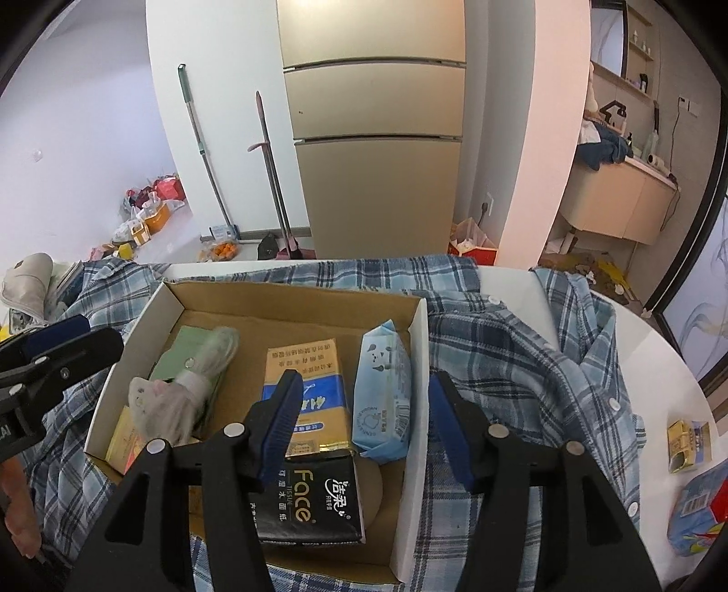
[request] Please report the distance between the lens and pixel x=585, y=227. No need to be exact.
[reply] 37 inches
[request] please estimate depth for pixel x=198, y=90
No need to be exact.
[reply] 36 inches
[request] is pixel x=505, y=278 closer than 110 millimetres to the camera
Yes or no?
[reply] no
